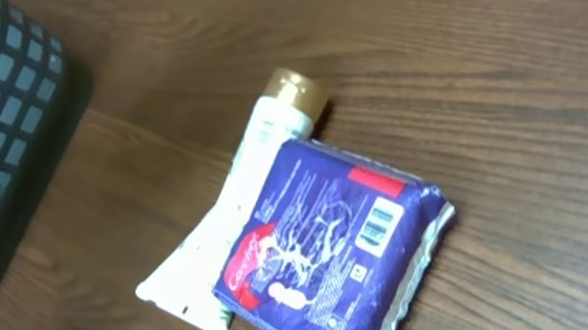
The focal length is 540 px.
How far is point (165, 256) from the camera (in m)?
0.481
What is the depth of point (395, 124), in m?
0.402
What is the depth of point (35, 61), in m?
0.512
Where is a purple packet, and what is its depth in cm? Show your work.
Position in the image: (329, 258)
Endpoints: (252, 215), (414, 293)
Span in the image = √((414 − 252)² + (293 − 215)²) = 180 px
Physical span ≈ 12.1 cm
Distance from the camera = focal length × physical span / span in the image = 540 × 12.1 / 180 = 36.3 cm
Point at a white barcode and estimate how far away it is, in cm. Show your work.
Position in the image: (384, 215)
Endpoints: (366, 252), (391, 201)
Span in the image = √((391 − 366)² + (252 − 201)²) = 57 px
Physical span ≈ 3.4 cm
Distance from the camera = focal length × physical span / span in the image = 540 × 3.4 / 57 = 32.2 cm
